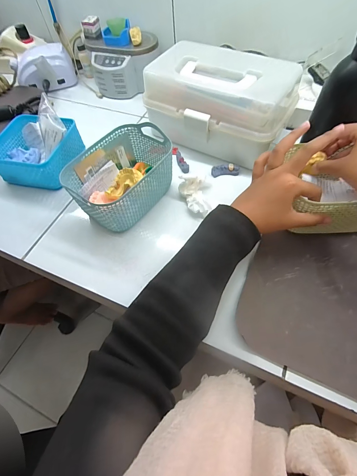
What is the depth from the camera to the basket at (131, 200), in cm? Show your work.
Opposite edges: (82, 210), (168, 138)
Real size across the view ~ 18.8 cm
Size in pixels = sqrt((168 - 82)**2 + (210 - 138)**2) = 112 px
Focal length ~ 250 px
Distance from the camera = focal length * real size / size in pixels = 250 * 18.8 / 112 = 42.0 cm
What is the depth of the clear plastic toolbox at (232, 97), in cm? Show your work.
Opposite edges: (142, 76), (295, 108)
Real size across the view ~ 28.9 cm
Size in pixels = sqrt((295 - 142)**2 + (108 - 76)**2) = 156 px
Distance from the camera = focal length * real size / size in pixels = 250 * 28.9 / 156 = 46.3 cm
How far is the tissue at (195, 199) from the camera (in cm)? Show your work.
Opposite edges: (195, 175), (195, 214)
Real size across the view ~ 6.5 cm
Size in pixels = 214 - 175 = 39 px
Distance from the camera = focal length * real size / size in pixels = 250 * 6.5 / 39 = 41.7 cm
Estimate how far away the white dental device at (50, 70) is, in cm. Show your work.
Opposite edges: (16, 77), (77, 77)
Real size across the view ~ 15.6 cm
Size in pixels = 77 - 16 = 61 px
Distance from the camera = focal length * real size / size in pixels = 250 * 15.6 / 61 = 63.9 cm
